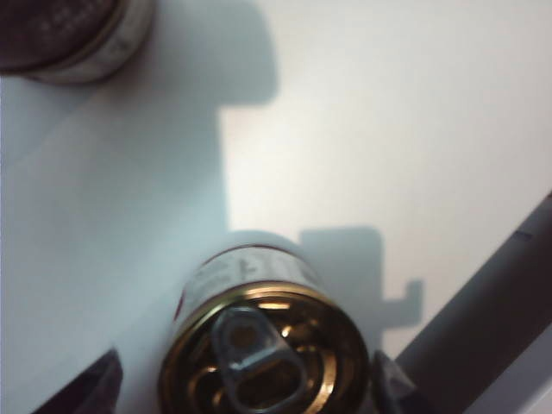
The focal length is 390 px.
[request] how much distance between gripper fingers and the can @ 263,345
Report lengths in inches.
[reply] 0.3 in
